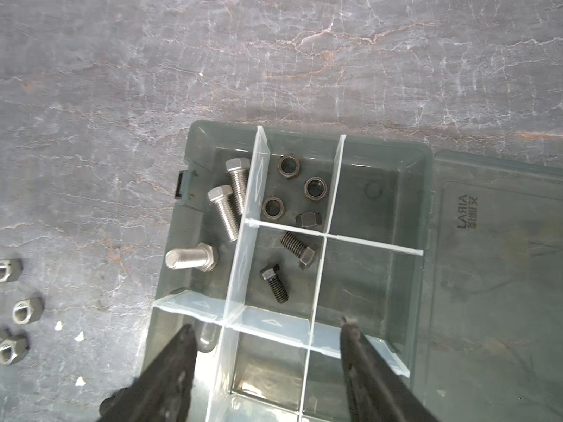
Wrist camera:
Q1. In 'from the camera, the dark threaded screw at (268, 273) is on the ___ of the silver nut at (26, 312)', which option is incorrect, right or left?
A1. left

Q2. Should a stitched panorama frame go on the left or right edge to reveal more space on the side of the gripper opposite the silver nut at (26, 312)?
A2. right

